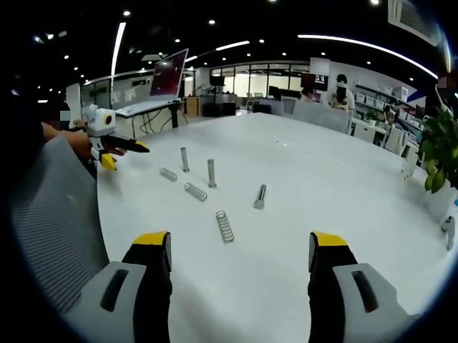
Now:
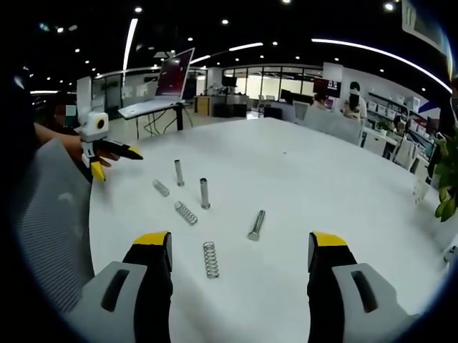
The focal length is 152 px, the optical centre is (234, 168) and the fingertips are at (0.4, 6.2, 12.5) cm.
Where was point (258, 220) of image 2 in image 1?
[262, 191]
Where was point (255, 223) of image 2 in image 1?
[260, 193]
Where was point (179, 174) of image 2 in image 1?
[184, 161]
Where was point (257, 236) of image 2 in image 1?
[262, 204]
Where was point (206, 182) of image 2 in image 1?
[213, 164]
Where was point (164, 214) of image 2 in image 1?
[173, 196]
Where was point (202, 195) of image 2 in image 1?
[209, 176]
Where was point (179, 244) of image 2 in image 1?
[190, 222]
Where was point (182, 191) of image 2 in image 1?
[189, 176]
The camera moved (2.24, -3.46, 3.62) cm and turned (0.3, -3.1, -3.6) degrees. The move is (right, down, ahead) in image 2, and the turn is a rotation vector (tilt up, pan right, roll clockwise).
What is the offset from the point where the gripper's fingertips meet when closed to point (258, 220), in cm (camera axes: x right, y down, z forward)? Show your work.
In image 1: (262, 191)
Lens distortion: too large to triangulate
Depth ≈ 23.0 cm
Right of the camera ≈ 3.8 cm
Down from the camera ≈ 8.1 cm
Offset = (right, down, depth) - fingertips = (3.8, 8.1, 23.0) - (0.4, 6.2, 12.5) = (3.4, 1.9, 10.5) cm
Is that point where the fingertips would close? no
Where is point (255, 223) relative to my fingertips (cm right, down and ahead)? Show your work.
In image 1: (260, 193)
Lens distortion: small
With the camera's turn undone = (260, 193) rotated by (-0.3, 3.1, 3.6) degrees = (267, 196)
Shift in y = 196 - 223 = -27 px
Pixels from centre = 196 - 168 = 28 px
Depth = (focal length * move down - pixels from centre * move ahead) / shift = (152 * (-3.46) - 28 * 3.62) / (-27) = (-525.92 - 101.36) / (-27) = -627.28 / (-27) = 23.2 cm
Right of the camera ≈ 3.4 cm
Down from the camera ≈ 8.8 cm
Offset = (right, down, depth) - fingertips = (3.4, 8.8, 23.2) - (0.4, 6.2, 12.5) = (3.0, 2.6, 10.7) cm
Is that point where the fingertips would close? no
